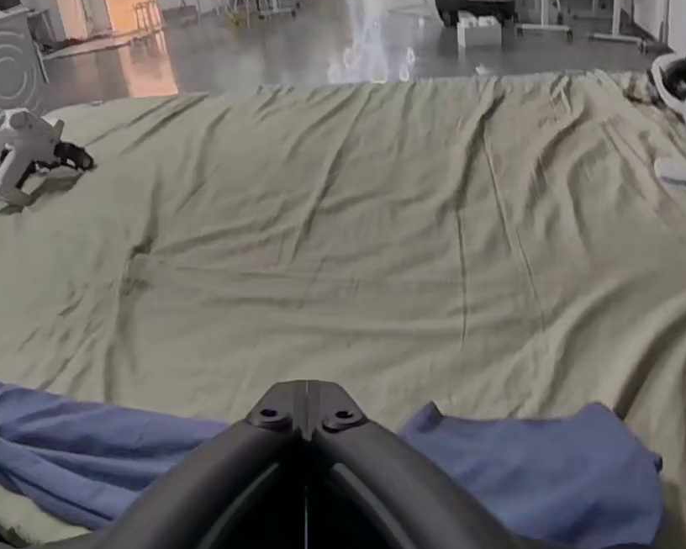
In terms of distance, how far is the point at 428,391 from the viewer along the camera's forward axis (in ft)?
1.352

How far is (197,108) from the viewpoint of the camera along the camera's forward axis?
109.9 centimetres

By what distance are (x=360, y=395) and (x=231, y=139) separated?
0.652 m

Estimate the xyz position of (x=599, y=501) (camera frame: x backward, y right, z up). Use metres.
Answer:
(-0.267, 0.167, -0.153)

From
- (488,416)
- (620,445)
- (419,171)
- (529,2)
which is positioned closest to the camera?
(620,445)

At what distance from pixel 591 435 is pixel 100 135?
1.154 m

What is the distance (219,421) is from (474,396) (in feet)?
0.717

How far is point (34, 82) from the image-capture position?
2386 millimetres

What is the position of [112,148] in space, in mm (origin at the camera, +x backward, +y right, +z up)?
(-951, -512, 268)

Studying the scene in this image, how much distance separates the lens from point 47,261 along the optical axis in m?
0.612

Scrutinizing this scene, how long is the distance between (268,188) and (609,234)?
49.2 centimetres

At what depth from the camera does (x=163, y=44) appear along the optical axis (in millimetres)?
4932

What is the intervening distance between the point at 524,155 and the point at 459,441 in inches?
20.62

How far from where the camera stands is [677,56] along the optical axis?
0.824 metres

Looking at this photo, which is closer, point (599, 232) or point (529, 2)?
point (599, 232)

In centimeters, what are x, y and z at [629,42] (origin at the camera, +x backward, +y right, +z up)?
(-312.3, 237.3, 175.3)

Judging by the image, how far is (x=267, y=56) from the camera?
380.0 cm

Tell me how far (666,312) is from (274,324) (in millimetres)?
409

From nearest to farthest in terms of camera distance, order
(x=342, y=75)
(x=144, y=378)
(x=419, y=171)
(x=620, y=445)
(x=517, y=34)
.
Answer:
(x=620, y=445) → (x=144, y=378) → (x=419, y=171) → (x=342, y=75) → (x=517, y=34)

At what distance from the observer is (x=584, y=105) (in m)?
0.868

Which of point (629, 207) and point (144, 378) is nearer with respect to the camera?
point (144, 378)

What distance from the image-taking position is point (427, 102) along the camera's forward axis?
958 millimetres

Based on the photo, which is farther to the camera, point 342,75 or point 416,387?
point 342,75
